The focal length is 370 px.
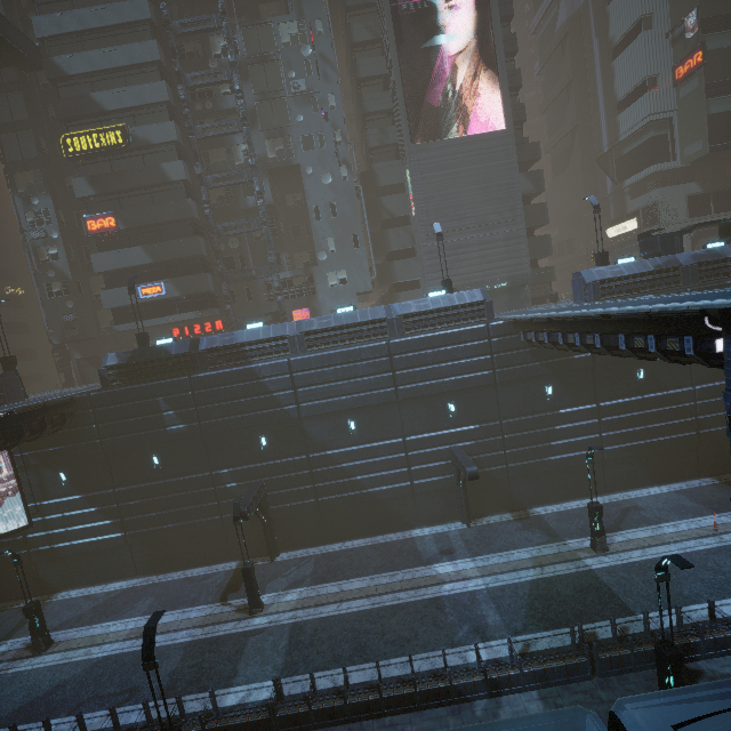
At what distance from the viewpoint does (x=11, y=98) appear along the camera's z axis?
3014 cm

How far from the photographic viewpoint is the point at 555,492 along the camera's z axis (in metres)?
23.0

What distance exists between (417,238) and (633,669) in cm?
3050

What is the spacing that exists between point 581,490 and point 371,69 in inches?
1515

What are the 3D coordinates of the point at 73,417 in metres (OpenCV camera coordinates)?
(-17.32, 3.08, 21.69)

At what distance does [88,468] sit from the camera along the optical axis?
22234mm

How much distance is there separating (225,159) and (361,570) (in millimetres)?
34087

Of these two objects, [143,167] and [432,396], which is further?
[143,167]

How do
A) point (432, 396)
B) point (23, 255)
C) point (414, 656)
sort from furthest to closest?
1. point (23, 255)
2. point (432, 396)
3. point (414, 656)

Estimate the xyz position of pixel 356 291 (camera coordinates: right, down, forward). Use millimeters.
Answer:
(-790, -6790, 33688)

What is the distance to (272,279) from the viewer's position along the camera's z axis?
31328 mm

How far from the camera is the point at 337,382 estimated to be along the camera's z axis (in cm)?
2195

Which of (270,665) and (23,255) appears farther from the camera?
(23,255)

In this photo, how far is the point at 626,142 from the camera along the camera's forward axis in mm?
43688

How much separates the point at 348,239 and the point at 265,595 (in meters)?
27.7

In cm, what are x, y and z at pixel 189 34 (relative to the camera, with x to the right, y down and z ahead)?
(-1435, -2689, 2972)

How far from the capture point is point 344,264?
1315 inches

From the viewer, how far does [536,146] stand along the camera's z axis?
34156 millimetres

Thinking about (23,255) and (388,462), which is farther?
(23,255)

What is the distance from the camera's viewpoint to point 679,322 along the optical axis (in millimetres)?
10484

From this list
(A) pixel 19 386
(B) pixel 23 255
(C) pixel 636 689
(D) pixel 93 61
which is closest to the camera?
(C) pixel 636 689

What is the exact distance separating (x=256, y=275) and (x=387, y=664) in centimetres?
2795

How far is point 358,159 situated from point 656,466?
4716 cm
